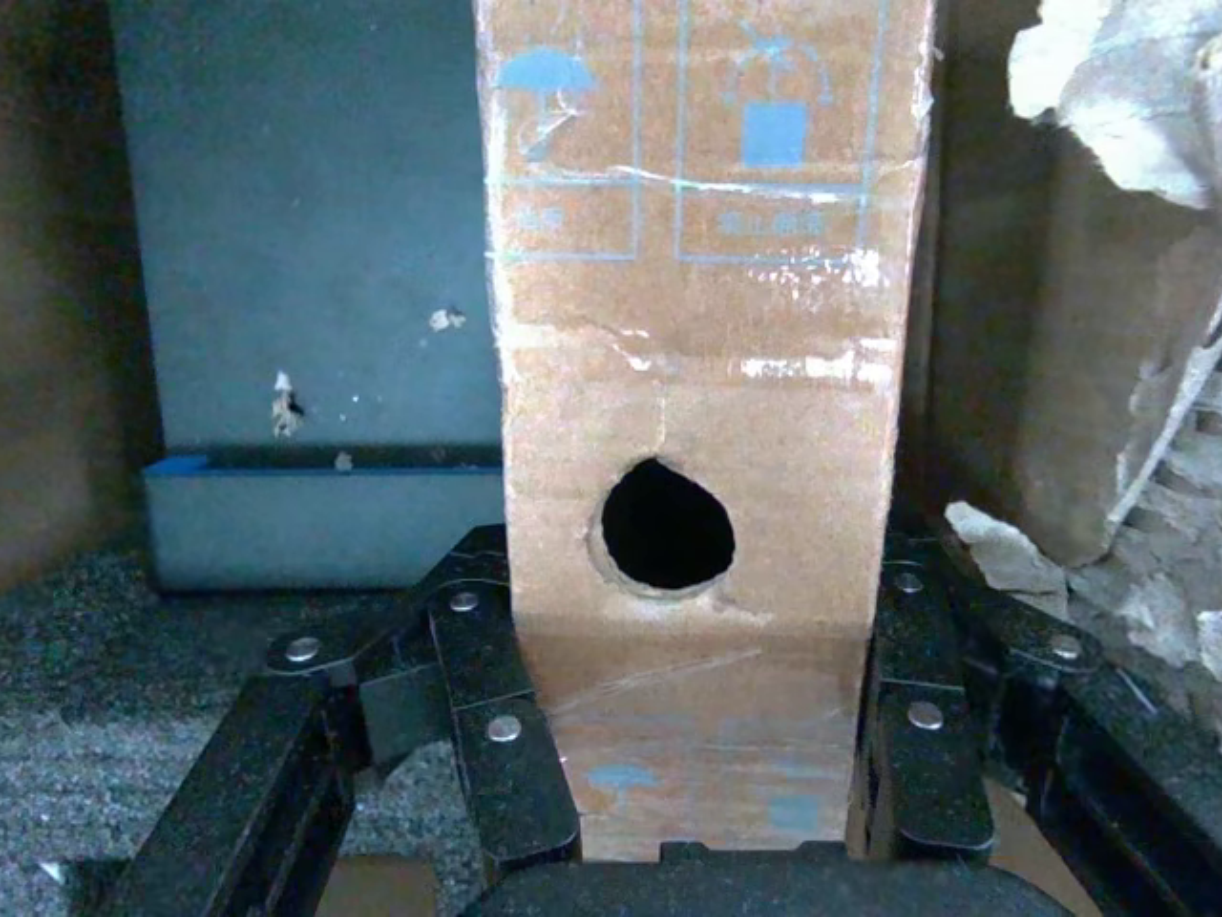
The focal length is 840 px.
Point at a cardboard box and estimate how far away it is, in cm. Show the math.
Location: (707, 344)
Edges: (503, 429), (896, 429)
Apparent size = 896 - 503 = 393 px
True size ≈ 4.9 cm
Depth = focal length × true size / apparent size = 840 × 4.9 / 393 = 10.5 cm
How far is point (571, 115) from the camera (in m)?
0.09
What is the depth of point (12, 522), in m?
0.27
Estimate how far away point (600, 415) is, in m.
0.10
